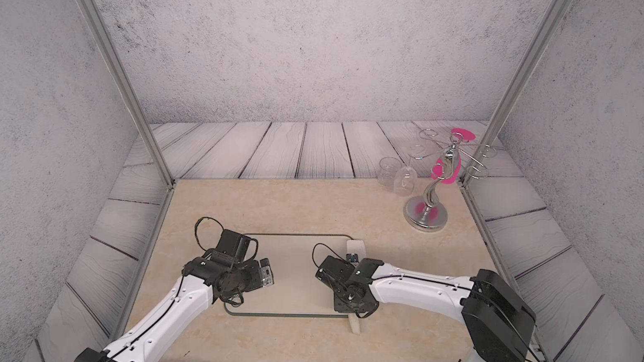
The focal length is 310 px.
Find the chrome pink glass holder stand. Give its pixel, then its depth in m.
(421, 213), 1.118 m
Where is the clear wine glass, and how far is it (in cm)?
(405, 178), 103.2 cm
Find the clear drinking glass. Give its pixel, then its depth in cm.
(387, 166), 121.9 cm
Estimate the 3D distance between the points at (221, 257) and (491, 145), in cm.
101.2
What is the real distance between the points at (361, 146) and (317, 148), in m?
0.162
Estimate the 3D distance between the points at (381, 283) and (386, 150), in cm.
70.4
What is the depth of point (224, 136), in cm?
112.9
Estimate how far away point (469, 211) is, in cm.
114.9
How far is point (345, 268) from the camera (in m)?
0.697
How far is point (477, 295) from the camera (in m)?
0.493
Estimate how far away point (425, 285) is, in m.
0.533
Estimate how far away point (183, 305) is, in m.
0.520
